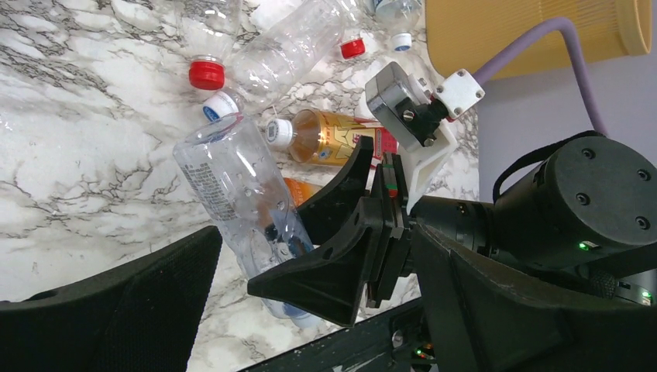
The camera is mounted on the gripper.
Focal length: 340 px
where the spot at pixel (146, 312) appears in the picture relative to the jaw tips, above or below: below
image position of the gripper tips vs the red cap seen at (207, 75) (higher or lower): lower
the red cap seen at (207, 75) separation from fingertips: 22.9 centimetres
